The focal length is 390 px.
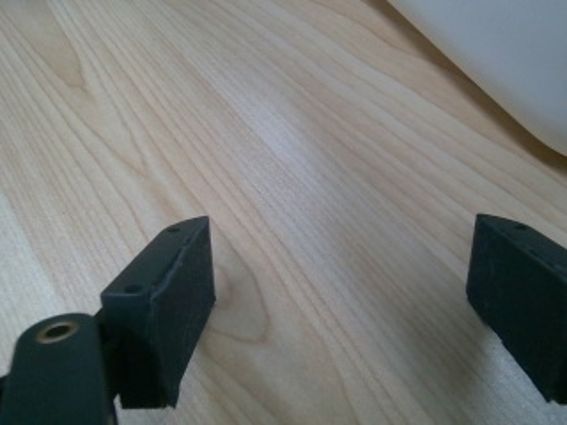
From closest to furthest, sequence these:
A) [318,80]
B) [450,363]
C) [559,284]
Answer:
[559,284] < [450,363] < [318,80]

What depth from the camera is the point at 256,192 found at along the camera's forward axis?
4.76 inches

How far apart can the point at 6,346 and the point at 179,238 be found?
2.39 inches

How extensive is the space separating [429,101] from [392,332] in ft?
0.280

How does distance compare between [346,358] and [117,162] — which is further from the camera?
[117,162]

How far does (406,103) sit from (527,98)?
39mm

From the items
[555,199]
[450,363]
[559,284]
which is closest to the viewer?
[559,284]

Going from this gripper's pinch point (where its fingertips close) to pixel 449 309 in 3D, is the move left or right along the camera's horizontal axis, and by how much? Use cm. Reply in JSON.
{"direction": "right", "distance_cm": 2.8}

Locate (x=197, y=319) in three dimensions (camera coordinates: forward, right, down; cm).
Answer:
(8.1, -1.8, 2.2)

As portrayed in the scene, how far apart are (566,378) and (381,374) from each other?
40 mm

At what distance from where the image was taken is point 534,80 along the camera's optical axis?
0.106m

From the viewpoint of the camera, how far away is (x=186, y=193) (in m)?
0.122

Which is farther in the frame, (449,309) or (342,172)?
(342,172)

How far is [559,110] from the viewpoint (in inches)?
4.09

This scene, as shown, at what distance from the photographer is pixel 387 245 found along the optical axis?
109mm

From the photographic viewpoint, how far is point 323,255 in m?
0.109

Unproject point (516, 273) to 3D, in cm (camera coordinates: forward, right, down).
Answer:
(7.2, 4.5, 1.2)

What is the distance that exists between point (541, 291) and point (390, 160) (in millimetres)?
68

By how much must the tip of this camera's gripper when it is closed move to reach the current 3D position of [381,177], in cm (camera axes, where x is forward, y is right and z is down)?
(0.9, 1.5, -2.0)

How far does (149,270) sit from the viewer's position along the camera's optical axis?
6.8 cm

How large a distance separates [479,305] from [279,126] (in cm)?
8.4

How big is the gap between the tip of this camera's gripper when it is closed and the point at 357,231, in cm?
0.7

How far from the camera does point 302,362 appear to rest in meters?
0.095

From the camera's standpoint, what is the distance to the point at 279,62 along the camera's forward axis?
151mm

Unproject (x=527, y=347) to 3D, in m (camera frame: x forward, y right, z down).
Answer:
(0.068, 0.045, 0.025)

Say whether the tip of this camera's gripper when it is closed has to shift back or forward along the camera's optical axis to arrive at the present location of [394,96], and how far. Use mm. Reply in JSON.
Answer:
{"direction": "forward", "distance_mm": 27}
